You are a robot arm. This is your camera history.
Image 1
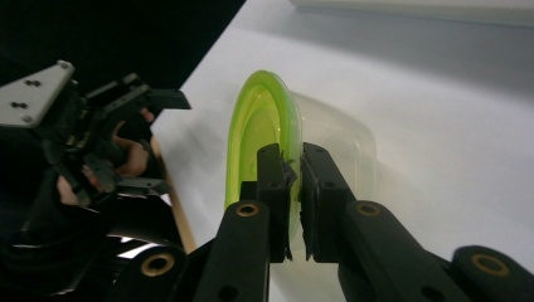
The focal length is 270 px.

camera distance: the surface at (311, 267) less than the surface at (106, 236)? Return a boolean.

True

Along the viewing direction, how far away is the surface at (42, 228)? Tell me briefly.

Maybe 35.7 cm.

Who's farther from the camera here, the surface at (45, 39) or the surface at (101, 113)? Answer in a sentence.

The farther one is the surface at (45, 39).

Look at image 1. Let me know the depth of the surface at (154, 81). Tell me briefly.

About 115.8 cm from the camera.

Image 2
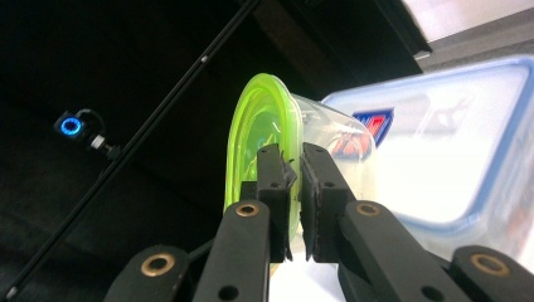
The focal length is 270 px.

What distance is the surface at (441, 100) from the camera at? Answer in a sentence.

That's 18.4 cm.

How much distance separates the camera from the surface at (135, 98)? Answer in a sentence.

The depth is 110.6 cm.

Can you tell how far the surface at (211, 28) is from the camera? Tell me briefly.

Depth: 120.4 cm.

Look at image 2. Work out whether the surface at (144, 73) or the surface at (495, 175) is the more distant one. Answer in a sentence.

The surface at (144, 73) is farther.

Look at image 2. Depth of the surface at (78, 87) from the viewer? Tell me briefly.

Estimated at 101.8 cm.

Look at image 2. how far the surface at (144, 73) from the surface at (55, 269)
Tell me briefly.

Approximately 83.0 cm.

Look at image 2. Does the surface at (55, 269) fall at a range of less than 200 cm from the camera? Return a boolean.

True

